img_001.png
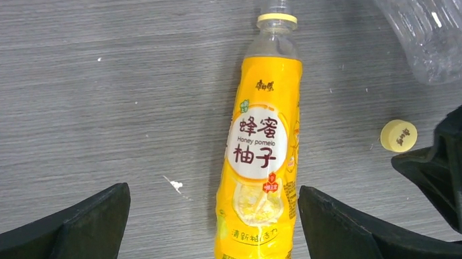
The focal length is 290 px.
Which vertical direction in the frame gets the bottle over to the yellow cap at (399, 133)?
up
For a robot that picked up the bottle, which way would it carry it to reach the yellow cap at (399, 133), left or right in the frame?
right
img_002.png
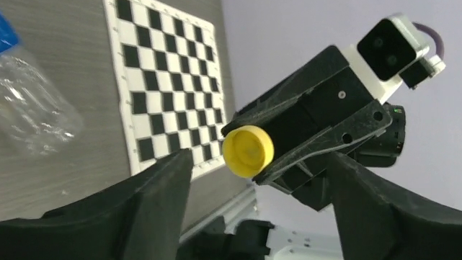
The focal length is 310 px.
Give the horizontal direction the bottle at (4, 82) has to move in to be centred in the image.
right
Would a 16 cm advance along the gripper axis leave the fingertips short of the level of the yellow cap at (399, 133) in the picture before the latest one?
no
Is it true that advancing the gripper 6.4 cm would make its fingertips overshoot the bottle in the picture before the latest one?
yes
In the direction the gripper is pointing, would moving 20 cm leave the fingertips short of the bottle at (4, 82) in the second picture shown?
no
